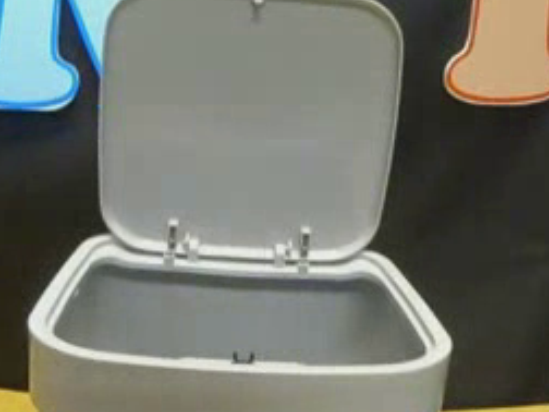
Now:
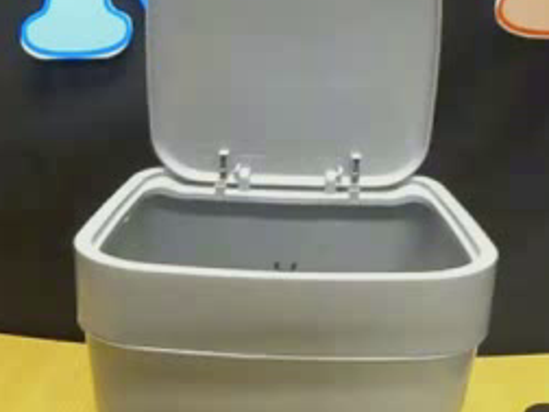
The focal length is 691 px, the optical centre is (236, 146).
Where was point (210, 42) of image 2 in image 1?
[166, 113]
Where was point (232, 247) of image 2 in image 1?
[181, 320]
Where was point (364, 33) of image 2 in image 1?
[320, 109]
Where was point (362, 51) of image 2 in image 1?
[317, 126]
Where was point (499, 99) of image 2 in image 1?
[443, 163]
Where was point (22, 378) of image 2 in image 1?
out of view
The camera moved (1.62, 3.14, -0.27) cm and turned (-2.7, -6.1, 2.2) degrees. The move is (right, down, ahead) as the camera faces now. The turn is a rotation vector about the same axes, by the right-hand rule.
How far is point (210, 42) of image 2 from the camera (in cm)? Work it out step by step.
In image 1: (166, 113)
Lens distortion: too large to triangulate
Estimated depth ≈ 44.4 cm
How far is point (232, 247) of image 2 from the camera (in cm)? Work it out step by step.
In image 1: (181, 320)
Lens distortion: too large to triangulate
Estimated depth ≈ 48.2 cm
